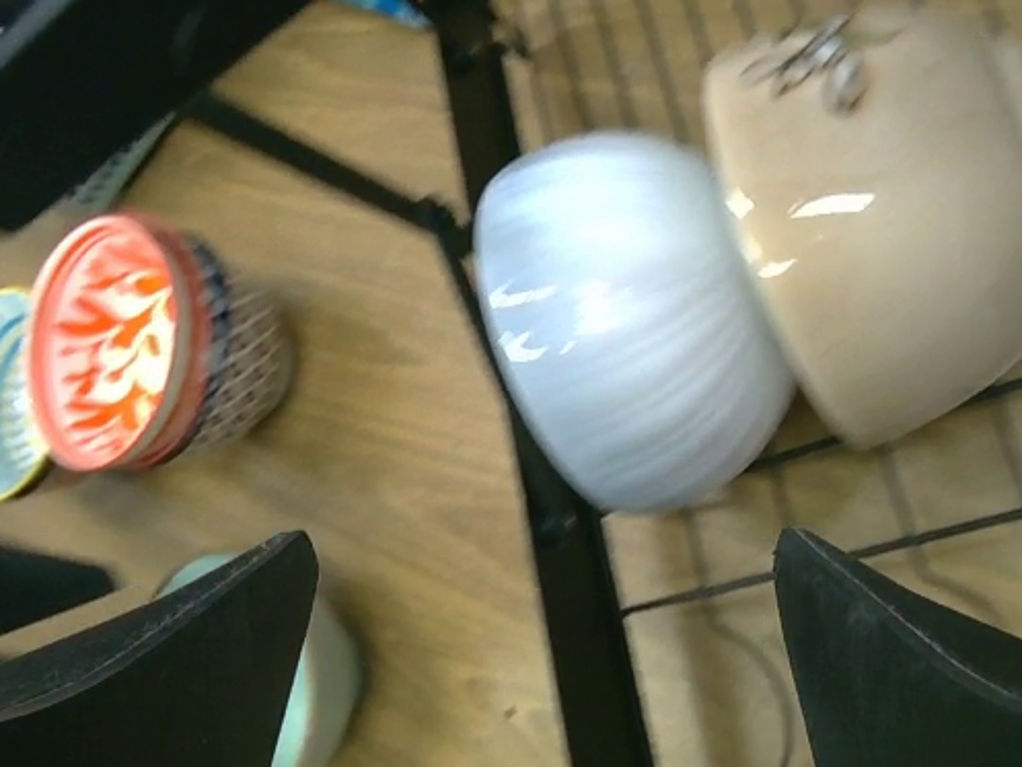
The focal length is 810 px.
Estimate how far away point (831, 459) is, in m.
0.285
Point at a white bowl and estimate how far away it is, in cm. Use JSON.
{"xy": [646, 377], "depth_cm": 20.1}
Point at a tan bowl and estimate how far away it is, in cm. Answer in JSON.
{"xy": [885, 142], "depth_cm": 16.9}
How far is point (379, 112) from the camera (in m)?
0.418
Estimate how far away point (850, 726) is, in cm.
10.9
